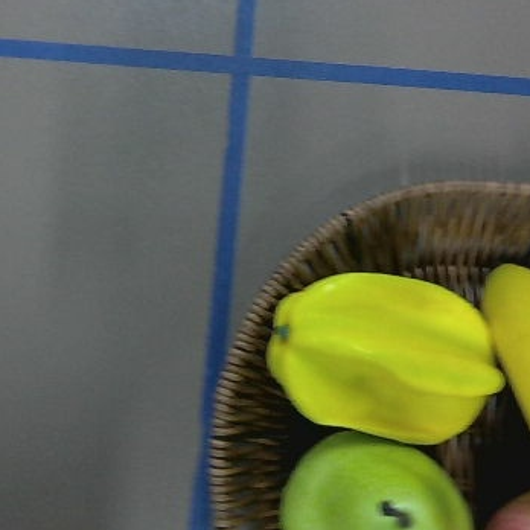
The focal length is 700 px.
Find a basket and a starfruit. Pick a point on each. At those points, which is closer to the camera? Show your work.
Basket: at (440, 232), depth ≈ 33.6 cm
Starfruit: at (379, 354), depth ≈ 27.2 cm
Depths: 27.2 < 33.6
Closer to the camera: starfruit
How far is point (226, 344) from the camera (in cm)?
34.2
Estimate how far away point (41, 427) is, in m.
0.328
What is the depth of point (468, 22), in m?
0.386
